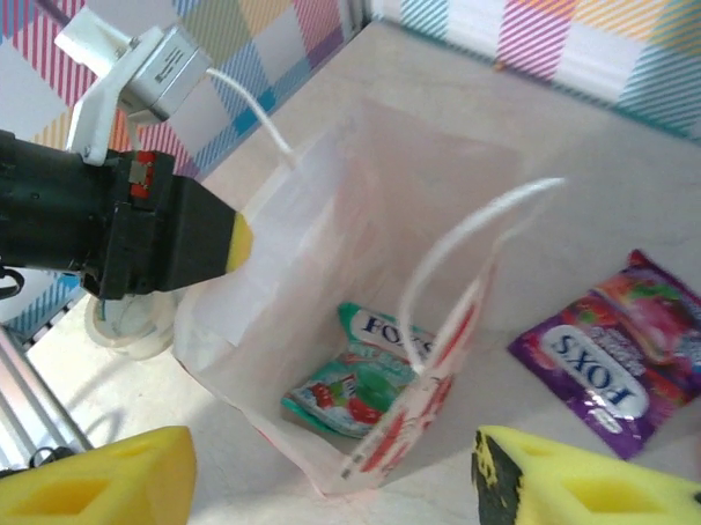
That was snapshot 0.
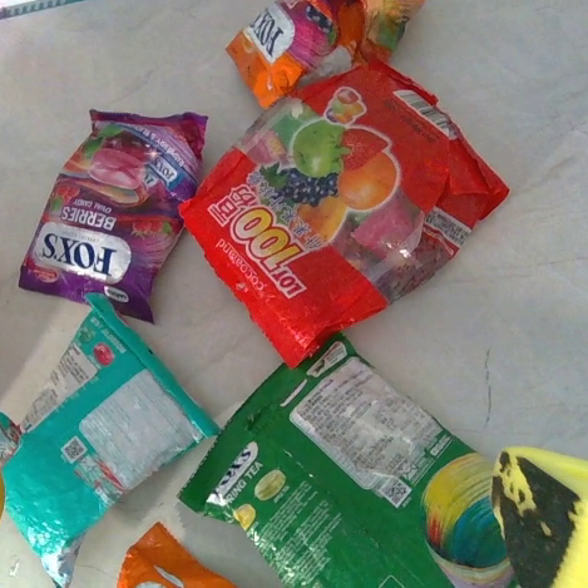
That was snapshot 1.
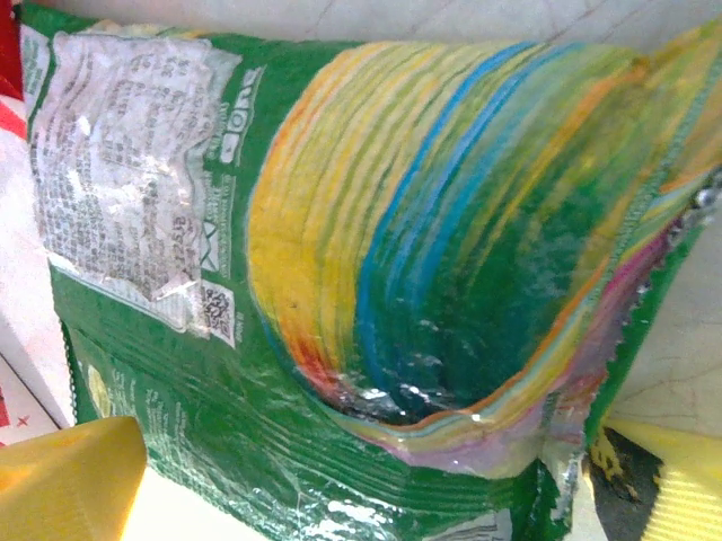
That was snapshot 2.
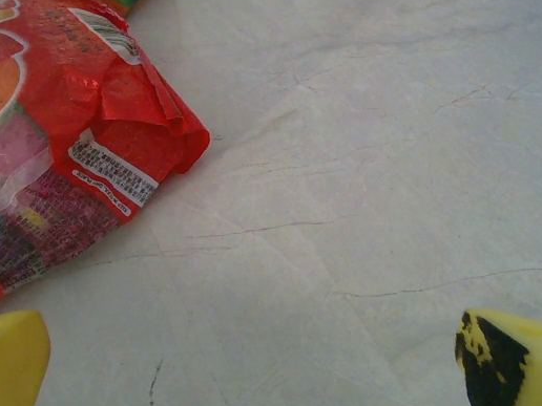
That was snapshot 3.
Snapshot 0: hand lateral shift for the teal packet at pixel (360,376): right by 3.0 centimetres
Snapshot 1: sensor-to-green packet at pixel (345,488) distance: 25.3 centimetres
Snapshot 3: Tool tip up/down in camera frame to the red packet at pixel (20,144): up
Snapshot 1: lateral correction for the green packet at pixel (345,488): right
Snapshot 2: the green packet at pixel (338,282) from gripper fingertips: 4.4 centimetres
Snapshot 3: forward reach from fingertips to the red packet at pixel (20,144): 6.9 centimetres
